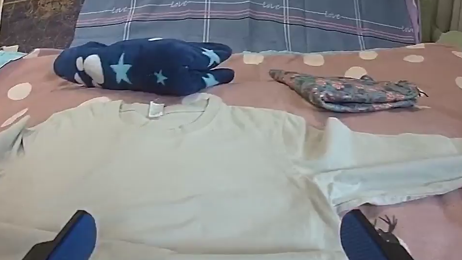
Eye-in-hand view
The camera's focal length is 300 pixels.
Please work out how wide the dark blue starred garment is.
1) 23 mm 2) 11 mm 3) 97 mm 4) 48 mm
3
What distance is the dark blue starred garment from the camera at?
1) 266 mm 2) 496 mm 3) 76 mm 4) 143 mm
2
